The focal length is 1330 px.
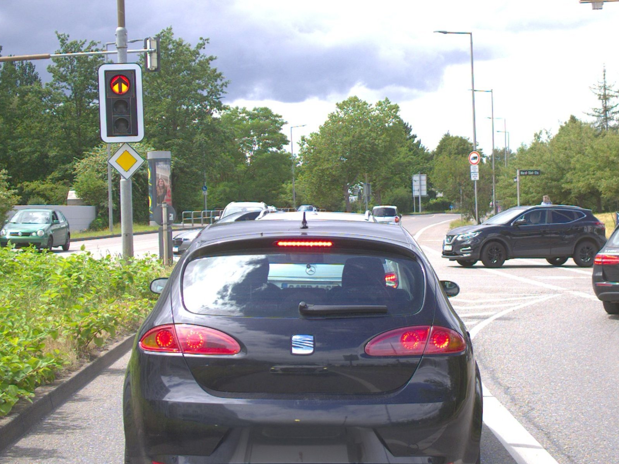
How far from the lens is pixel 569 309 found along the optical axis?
66.4 ft

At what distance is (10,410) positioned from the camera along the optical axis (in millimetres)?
8260

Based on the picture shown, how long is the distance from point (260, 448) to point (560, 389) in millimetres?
5923

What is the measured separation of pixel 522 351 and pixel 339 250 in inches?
331

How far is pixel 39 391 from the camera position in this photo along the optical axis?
30.3ft

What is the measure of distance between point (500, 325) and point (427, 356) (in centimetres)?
1155

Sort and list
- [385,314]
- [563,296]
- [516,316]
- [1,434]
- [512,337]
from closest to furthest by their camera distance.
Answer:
[385,314], [1,434], [512,337], [516,316], [563,296]

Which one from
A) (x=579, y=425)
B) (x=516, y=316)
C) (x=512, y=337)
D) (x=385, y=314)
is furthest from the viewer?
(x=516, y=316)

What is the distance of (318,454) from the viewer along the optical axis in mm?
5917

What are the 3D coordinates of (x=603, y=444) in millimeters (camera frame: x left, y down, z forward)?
(-1923, 1381, 8675)

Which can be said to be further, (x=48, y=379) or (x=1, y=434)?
(x=48, y=379)

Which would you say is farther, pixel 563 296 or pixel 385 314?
pixel 563 296

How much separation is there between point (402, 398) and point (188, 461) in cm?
98

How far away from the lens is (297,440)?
19.0ft

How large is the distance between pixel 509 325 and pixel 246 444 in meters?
12.4

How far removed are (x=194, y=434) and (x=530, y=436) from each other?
11.9 ft

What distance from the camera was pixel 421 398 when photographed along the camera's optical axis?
5899 mm

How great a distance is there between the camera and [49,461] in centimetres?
797

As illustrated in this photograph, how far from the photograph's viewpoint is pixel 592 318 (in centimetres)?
1861

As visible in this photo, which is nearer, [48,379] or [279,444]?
[279,444]

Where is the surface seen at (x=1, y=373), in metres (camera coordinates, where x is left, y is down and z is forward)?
(1.86, 0.85, 8.01)

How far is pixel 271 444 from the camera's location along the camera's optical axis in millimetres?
5907

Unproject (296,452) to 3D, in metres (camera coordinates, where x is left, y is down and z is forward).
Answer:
(0.06, 0.96, 5.82)
